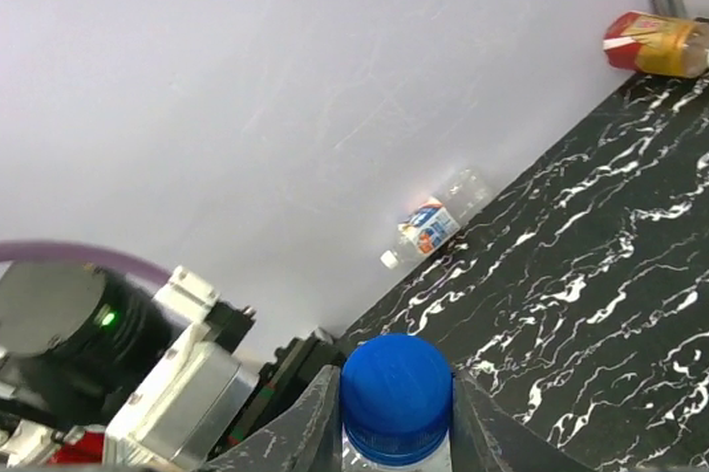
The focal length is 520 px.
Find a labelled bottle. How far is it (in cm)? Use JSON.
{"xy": [643, 43], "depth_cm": 69.8}
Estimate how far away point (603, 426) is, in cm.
52.6
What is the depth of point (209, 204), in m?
0.71
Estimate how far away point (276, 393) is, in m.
0.23
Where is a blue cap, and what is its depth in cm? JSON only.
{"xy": [394, 378], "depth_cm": 13.3}
